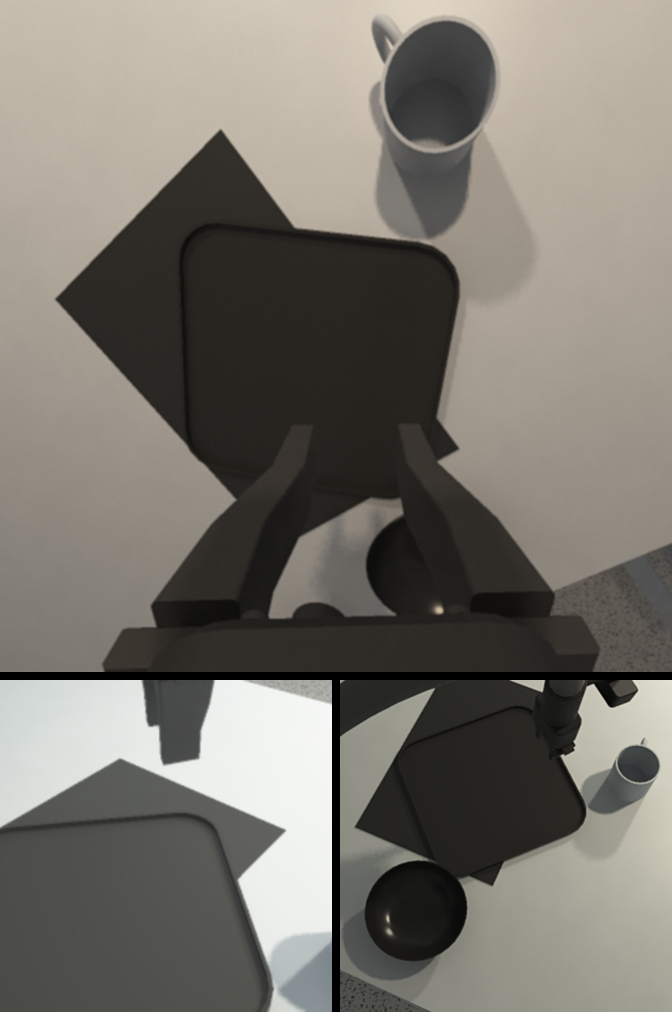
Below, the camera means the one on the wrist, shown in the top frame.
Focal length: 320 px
the mug at column 434, row 90 lateral side relative to the gripper: right
the mug at column 434, row 90 depth from viewpoint (centimeters): 29.2
